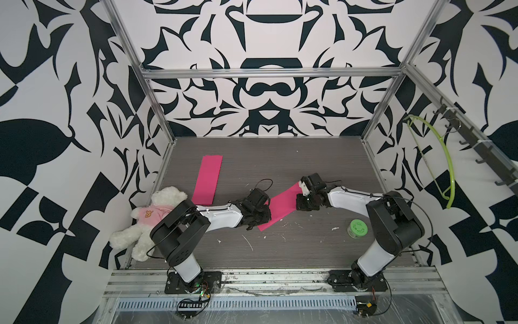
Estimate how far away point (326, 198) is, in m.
0.687
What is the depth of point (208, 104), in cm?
109.9
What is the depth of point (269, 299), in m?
0.725
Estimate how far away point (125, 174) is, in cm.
86.5
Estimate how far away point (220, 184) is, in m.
1.028
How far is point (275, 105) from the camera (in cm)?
110.6
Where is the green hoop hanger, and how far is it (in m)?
(408, 118), 0.909 m
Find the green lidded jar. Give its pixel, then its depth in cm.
(355, 230), 83.6 cm
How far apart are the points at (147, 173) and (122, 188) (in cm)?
19.3
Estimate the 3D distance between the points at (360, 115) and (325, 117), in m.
0.198
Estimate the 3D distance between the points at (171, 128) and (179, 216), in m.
0.862
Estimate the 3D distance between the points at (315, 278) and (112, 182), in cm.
85.5
